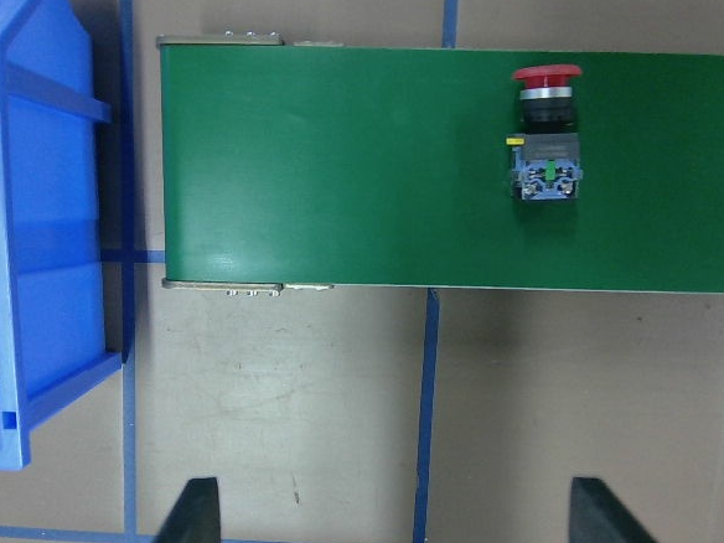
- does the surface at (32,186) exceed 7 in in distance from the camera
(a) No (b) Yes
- b
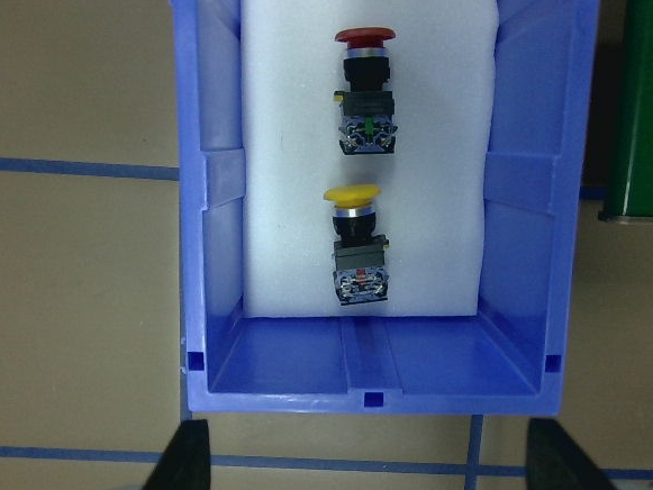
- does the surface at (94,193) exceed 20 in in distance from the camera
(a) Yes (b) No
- b
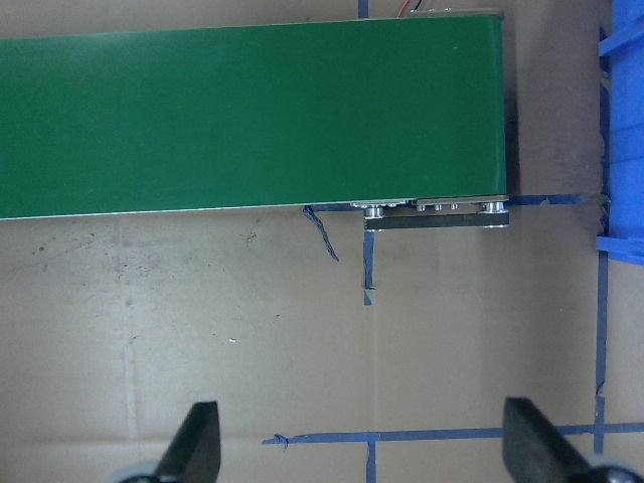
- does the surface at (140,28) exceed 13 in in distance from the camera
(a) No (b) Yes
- b
